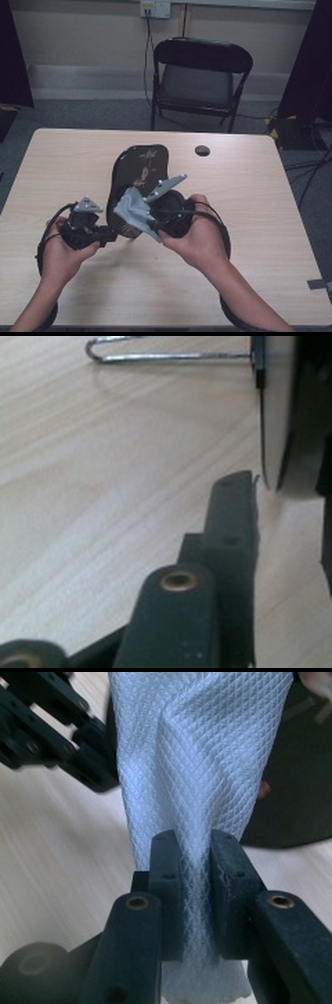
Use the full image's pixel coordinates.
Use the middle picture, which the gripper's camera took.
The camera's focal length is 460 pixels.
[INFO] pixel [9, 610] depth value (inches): 6
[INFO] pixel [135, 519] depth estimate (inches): 7
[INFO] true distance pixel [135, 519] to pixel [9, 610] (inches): 2
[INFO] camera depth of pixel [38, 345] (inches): 8
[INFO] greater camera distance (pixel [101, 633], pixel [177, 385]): pixel [177, 385]
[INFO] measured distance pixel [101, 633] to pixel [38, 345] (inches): 5
